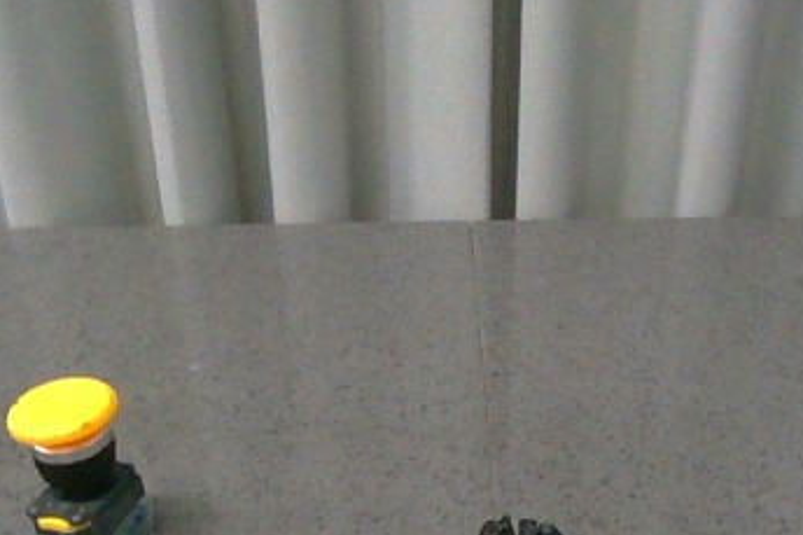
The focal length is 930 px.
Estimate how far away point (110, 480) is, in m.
0.345
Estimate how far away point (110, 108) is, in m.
0.690
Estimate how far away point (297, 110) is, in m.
0.649
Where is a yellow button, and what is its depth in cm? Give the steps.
Pixel: (64, 412)
Opposite edges: (7, 424), (117, 402)
Span in pixels = sqrt((117 - 7)^2 + (424 - 402)^2) = 112 px
True span: about 3.8 cm
Depth = focal length * true span / span in pixels = 930 * 3.8 / 112 = 31.6 cm
